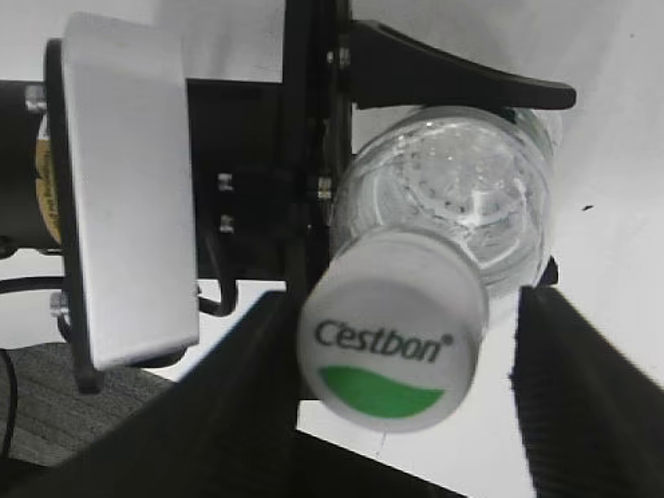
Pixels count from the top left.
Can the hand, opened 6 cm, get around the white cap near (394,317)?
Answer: yes
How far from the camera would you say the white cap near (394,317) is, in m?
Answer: Somewhere near 0.106 m.
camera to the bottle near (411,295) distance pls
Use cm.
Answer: Around 10.6 cm.
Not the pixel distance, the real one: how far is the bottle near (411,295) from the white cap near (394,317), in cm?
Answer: roughly 0.5 cm
